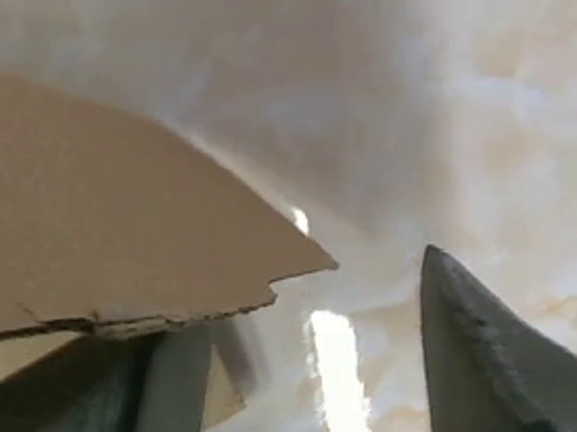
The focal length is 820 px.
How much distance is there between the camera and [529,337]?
0.103 meters

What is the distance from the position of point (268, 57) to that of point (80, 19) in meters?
0.050

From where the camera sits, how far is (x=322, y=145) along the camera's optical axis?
0.201 meters

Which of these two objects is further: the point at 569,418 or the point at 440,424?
the point at 440,424

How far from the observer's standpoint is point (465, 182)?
19.6cm

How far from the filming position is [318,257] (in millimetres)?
198

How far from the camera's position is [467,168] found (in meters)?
0.195

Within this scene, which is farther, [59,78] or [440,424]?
[59,78]

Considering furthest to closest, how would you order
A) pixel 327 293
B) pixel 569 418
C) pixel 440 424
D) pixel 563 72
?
pixel 327 293, pixel 563 72, pixel 440 424, pixel 569 418

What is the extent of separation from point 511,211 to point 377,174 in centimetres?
3.3

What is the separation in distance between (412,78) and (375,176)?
0.026 metres

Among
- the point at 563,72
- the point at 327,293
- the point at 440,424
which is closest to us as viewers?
the point at 440,424

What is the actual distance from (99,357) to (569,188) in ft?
0.431

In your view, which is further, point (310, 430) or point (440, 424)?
point (310, 430)

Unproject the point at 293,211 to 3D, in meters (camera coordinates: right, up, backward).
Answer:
(0.002, 0.001, -0.205)

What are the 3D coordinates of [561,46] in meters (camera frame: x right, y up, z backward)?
(0.064, 0.040, -0.186)

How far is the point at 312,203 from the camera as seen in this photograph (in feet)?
0.670

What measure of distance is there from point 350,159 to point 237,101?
0.032 meters

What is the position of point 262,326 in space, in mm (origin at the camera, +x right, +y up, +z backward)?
(-6, -28, -212)

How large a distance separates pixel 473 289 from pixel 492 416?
1.35 inches

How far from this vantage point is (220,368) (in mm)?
215

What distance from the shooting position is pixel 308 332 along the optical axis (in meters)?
0.210

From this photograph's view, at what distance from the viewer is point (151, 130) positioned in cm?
19.6
